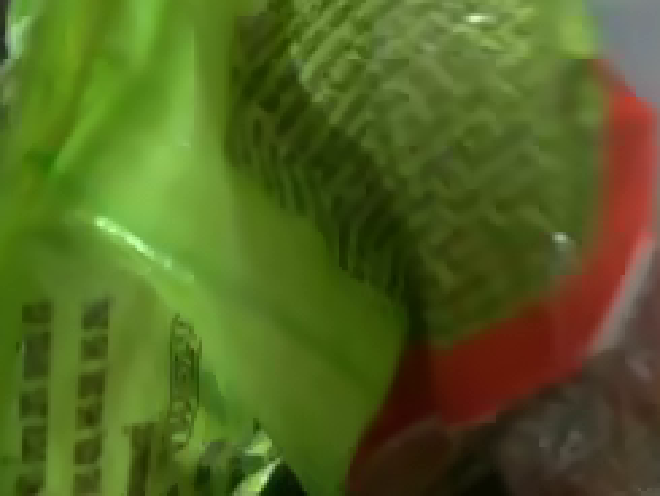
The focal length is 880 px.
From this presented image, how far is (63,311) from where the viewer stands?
0.105m

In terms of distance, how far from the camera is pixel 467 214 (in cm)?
11.3

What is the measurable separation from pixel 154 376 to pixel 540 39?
65 millimetres

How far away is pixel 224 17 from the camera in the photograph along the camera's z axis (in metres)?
0.109

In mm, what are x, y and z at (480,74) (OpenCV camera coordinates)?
(20, -23, 112)

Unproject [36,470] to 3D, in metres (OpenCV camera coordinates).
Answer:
(-0.034, 0.025, 0.104)

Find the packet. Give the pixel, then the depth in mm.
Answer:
(311, 119), 111 mm

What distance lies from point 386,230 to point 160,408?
0.116 feet

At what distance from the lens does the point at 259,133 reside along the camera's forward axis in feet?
0.362

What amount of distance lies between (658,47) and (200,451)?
3.25 inches

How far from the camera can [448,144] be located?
11.2 cm

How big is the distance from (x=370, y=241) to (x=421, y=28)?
1.11 inches

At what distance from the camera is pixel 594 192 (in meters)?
0.115

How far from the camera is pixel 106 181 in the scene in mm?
108

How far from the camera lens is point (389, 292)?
0.112m
